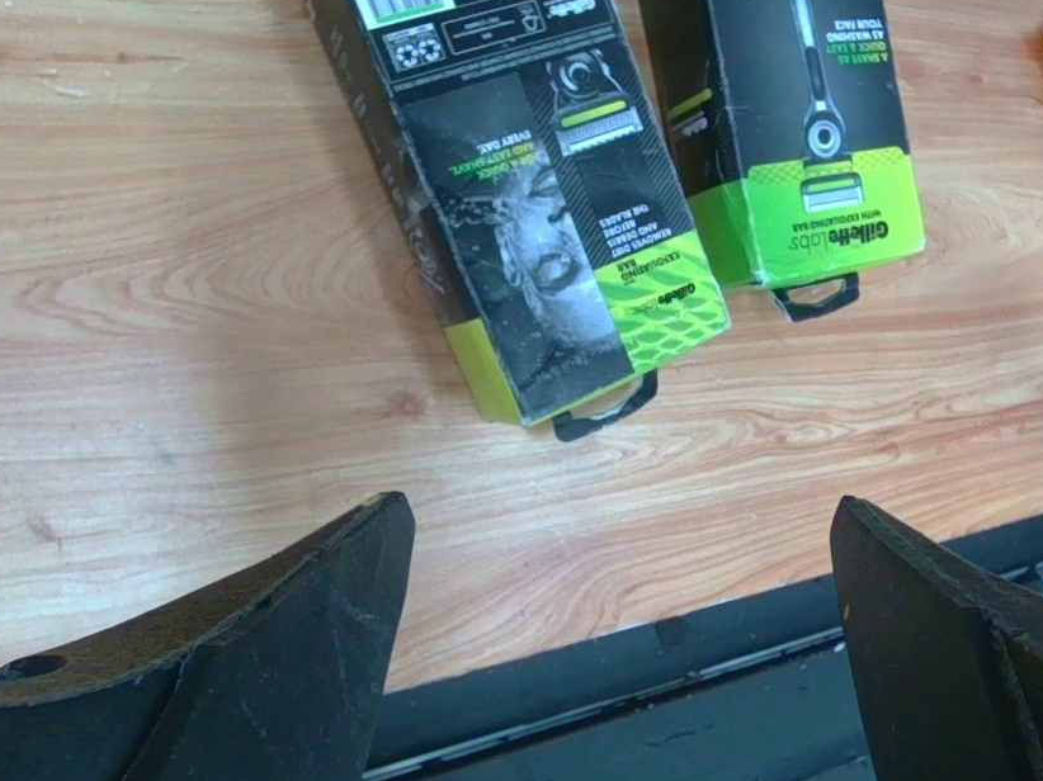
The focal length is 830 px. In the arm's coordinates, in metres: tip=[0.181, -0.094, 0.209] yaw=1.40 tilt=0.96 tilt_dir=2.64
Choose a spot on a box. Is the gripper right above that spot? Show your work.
Box: pixel (470, 27)
Going straight down, the gripper lands at: (408, 455)
Error right in the image ~ 0.008 m
Error up in the image ~ 0.154 m
Image right, in the arm's axes = (cos(yaw), sin(yaw)) = (cos(1.40), sin(1.40)) = (0.170, 0.985)
Image up, in the arm's axes = (-sin(yaw), cos(yaw)) = (-0.985, 0.170)
Move = error right * image right + error up * image up = 0.008 * (0.170, 0.985) + 0.154 * (-0.985, 0.170) = (-0.150, 0.034) m
New position = tip + move = (0.181, -0.094) + (-0.150, 0.034) = (0.031, -0.060) m
Distance to move = sqrt((-0.150)**2 + 0.034**2) = 0.154 m
Lined up (within 0.02 m)? 0.154 >= 0.02, so no
